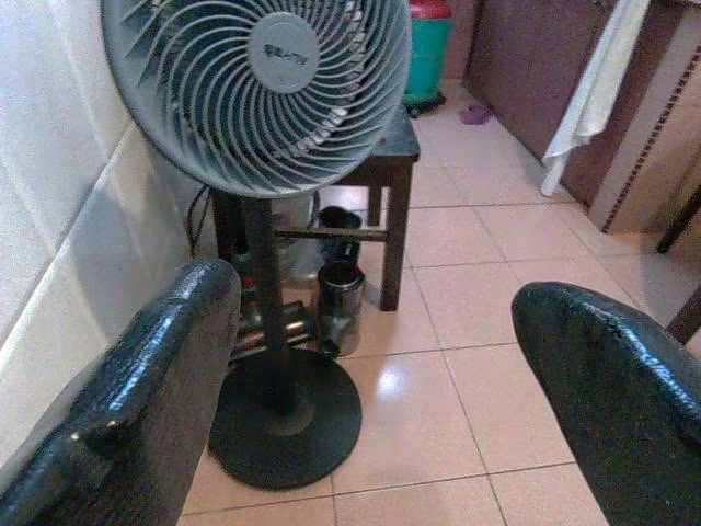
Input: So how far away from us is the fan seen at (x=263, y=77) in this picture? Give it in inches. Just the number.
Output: 13.3
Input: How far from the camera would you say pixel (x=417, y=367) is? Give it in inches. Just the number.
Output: 36.1
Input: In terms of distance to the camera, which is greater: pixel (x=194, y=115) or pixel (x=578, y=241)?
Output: pixel (x=578, y=241)
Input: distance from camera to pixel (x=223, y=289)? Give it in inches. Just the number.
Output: 3.6
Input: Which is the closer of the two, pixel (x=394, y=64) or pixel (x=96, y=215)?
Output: pixel (x=394, y=64)
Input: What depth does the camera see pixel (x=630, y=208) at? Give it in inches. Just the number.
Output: 48.5
